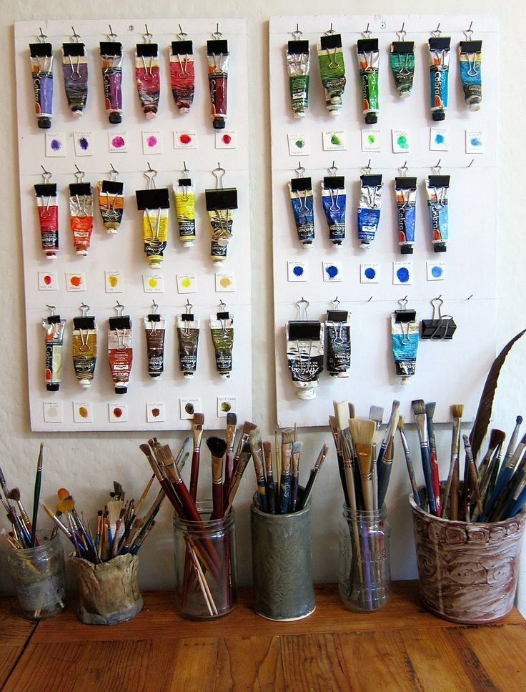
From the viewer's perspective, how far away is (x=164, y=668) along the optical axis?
0.96m

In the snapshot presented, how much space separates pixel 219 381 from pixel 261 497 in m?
0.24

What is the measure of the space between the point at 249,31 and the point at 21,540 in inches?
41.2

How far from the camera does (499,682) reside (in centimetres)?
91

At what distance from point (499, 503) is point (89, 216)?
3.04 ft

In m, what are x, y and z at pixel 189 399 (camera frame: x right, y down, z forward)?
(-0.15, 0.11, 1.17)

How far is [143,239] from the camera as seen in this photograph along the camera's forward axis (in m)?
1.15

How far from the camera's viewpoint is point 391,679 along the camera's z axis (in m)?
0.92

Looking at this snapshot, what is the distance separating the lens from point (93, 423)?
1183 mm

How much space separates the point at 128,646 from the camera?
101 centimetres

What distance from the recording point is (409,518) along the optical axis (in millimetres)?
1226

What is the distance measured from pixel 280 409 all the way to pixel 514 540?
1.56 ft

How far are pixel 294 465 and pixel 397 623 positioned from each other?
33 cm

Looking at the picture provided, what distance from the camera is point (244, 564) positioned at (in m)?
1.22

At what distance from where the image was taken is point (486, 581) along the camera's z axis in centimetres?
103

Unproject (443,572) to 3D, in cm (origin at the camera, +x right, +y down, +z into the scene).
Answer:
(32, 40, 105)

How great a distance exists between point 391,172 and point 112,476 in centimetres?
81

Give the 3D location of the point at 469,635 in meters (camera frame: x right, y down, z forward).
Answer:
(0.35, 0.49, 1.02)
